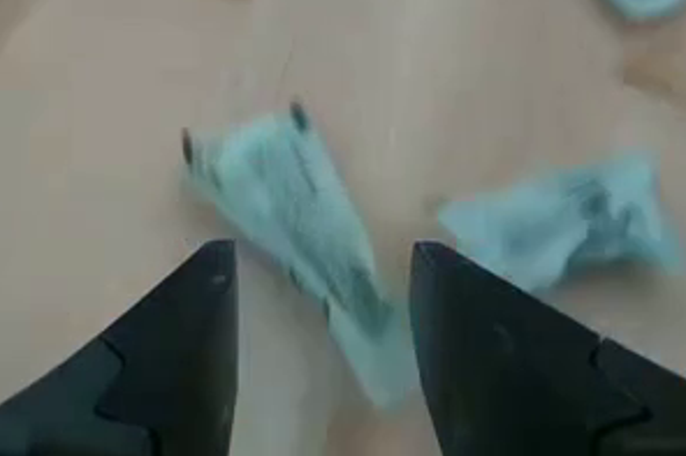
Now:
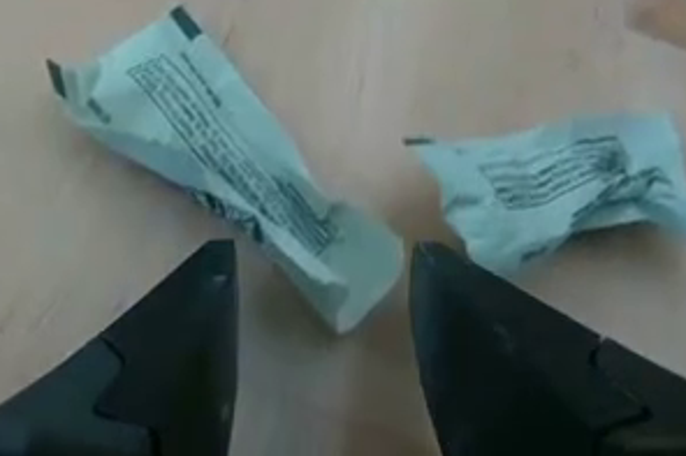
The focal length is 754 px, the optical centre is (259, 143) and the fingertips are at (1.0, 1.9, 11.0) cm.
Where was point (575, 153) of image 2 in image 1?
[567, 198]
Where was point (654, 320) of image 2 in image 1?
[635, 340]
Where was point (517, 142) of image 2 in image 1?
[523, 194]
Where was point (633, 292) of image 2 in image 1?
[617, 317]
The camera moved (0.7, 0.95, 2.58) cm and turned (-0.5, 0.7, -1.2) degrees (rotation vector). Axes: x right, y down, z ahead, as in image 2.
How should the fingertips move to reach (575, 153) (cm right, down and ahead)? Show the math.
Match in image 1: (567, 198)
Lens distortion: small
Without the rotation = (567, 198) rotated by (0.5, -0.7, 1.2) degrees = (555, 197)
Shift in y = 197 − 153 = 44 px
Pixels from centre = 197 − 143 = 54 px
Depth = (focal length × move down − pixels from centre × move ahead) ÷ shift = (754 × 0.95 − 54 × 2.58) ÷ 44 = (716.3 − 139.32) ÷ 44 = 576.98 ÷ 44 = 13.1 cm
Right of the camera = (x − centre x) × depth ÷ focal length = (575 − 259) × 13.1 ÷ 754 = 5.5 cm
Down from the camera = (y − centre y) × depth ÷ focal length = (153 − 143) × 13.1 ÷ 754 = 0.2 cm
From the fingertips = (right, down, depth) − fingertips = (5.5, 0.2, 13.1) − (1.0, 1.9, 11.0) = (4.5, -1.7, 2.1) cm
Would closing now pinch that exact spot? no
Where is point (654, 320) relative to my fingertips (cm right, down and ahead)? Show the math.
Match in image 1: (635, 340)
Lens distortion: small
Without the rotation = (635, 340) rotated by (0.5, -0.7, 1.2) degrees = (619, 340)
Shift in x = 619 − 654 = -35 px
Pixels from centre = 619 − 259 = 360 px
Depth = (focal length × move right − pixels from centre × move ahead) ÷ shift = (754 × 0.7 − 360 × 2.58) ÷ (-35) = (527.8 − 928.8) ÷ (-35) = -401 ÷ (-35) = 11.5 cm
Right of the camera = (x − centre x) × depth ÷ focal length = (654 − 259) × 11.5 ÷ 754 = 6.0 cm
Down from the camera = (y − centre y) × depth ÷ focal length = (320 − 143) × 11.5 ÷ 754 = 2.7 cm
From the fingertips = (right, down, depth) − fingertips = (6.0, 2.7, 11.5) − (1.0, 1.9, 11.0) = (5.0, 0.8, 0.5) cm
Would closing now pinch that exact spot? no
